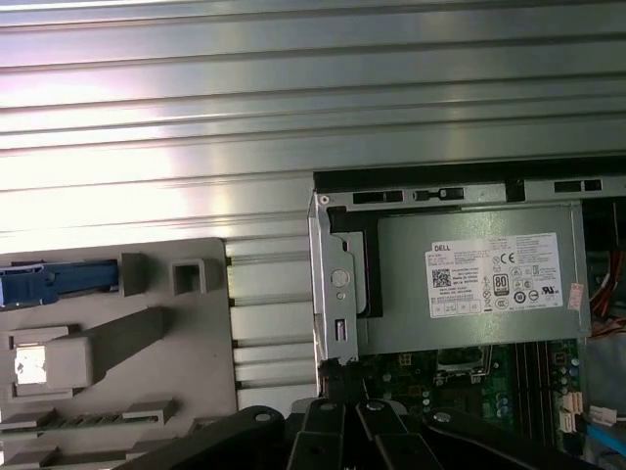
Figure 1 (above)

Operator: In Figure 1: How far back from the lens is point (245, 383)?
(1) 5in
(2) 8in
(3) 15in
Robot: (3) 15in
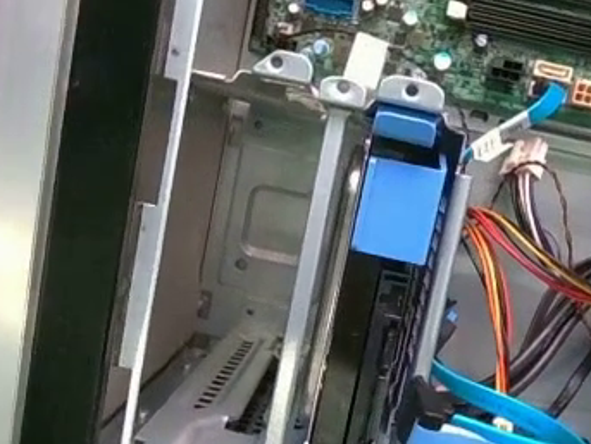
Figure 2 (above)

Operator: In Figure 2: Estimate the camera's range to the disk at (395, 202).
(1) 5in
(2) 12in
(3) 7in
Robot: (3) 7in
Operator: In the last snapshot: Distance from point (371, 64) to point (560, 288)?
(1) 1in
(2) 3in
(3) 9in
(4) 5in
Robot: (4) 5in
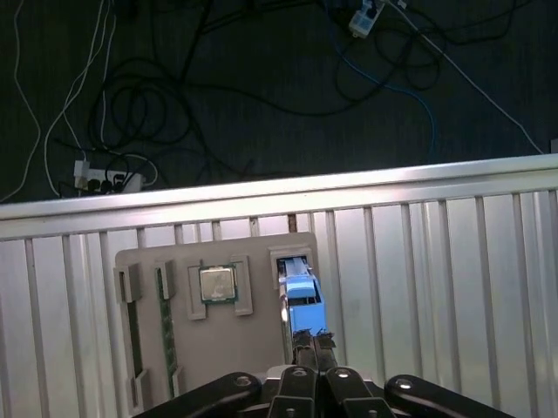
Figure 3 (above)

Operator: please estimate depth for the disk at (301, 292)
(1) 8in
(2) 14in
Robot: (1) 8in
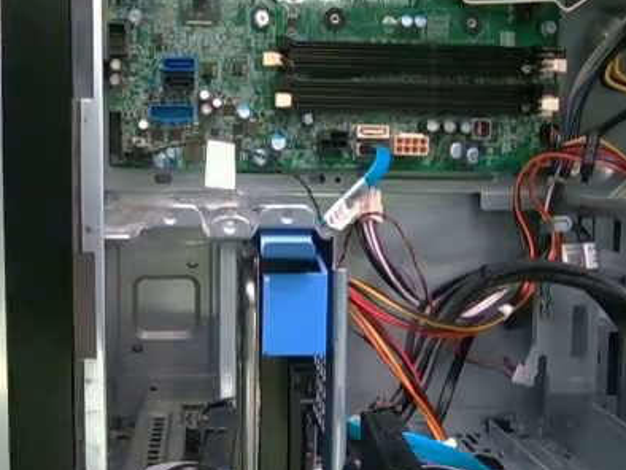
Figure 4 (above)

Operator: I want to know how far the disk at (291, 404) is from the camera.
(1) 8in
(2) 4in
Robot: (1) 8in
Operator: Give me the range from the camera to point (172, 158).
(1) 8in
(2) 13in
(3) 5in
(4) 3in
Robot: (2) 13in
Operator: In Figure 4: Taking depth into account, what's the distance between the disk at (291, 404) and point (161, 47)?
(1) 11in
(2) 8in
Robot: (2) 8in
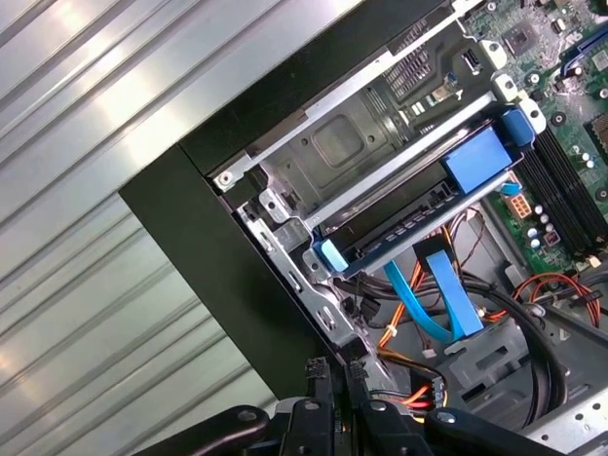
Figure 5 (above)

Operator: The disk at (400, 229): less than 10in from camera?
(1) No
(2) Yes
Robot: (2) Yes
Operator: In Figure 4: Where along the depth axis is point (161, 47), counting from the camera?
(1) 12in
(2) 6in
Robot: (1) 12in
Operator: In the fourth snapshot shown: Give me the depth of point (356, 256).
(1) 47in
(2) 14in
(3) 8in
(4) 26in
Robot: (2) 14in
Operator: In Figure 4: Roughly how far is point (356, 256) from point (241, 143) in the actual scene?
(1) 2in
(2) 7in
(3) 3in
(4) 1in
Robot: (3) 3in
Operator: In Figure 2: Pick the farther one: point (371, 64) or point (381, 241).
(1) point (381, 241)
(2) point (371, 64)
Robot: (2) point (371, 64)
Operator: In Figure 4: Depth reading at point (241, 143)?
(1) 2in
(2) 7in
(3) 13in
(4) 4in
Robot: (3) 13in
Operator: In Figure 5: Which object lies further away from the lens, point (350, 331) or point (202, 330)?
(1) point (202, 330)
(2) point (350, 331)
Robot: (1) point (202, 330)
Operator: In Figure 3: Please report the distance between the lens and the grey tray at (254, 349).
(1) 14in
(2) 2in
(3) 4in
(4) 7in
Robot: (1) 14in
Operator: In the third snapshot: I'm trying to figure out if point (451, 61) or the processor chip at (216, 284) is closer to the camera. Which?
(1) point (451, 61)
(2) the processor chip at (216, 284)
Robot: (2) the processor chip at (216, 284)
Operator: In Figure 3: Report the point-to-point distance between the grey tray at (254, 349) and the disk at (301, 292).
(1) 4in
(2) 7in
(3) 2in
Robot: (2) 7in
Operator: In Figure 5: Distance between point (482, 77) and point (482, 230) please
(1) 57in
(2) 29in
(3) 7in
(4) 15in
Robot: (3) 7in
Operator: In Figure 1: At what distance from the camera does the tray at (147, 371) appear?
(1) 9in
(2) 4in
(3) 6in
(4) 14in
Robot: (4) 14in
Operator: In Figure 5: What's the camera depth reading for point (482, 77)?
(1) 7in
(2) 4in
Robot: (1) 7in
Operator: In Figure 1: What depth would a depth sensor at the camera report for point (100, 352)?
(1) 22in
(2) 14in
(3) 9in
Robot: (3) 9in
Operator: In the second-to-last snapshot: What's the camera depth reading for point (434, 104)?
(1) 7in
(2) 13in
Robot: (2) 13in
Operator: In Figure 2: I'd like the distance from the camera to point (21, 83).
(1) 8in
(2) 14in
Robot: (2) 14in
